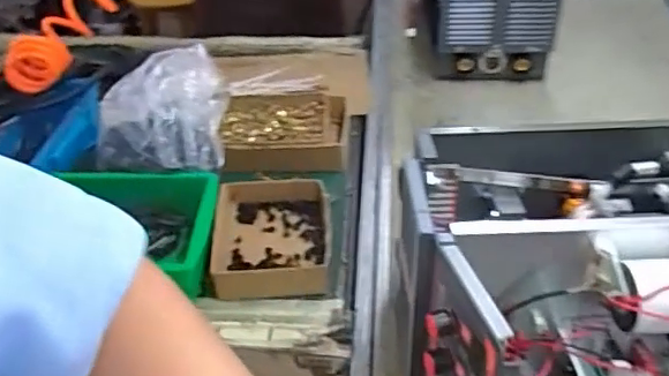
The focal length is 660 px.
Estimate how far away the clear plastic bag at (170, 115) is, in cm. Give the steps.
Endpoints: (99, 107), (227, 107)
Physical size ≈ 16.9 cm
Size in pixels = 227 − 99 = 128 px
Distance from the camera = focal length × physical size ÷ size in pixels = 660 × 16.9 ÷ 128 = 87.1 cm
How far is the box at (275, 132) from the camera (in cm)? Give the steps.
Endpoints: (220, 132), (343, 132)
Physical size ≈ 18.6 cm
Size in pixels = 343 − 220 = 123 px
Distance from the camera = focal length × physical size ÷ size in pixels = 660 × 18.6 ÷ 123 = 99.8 cm
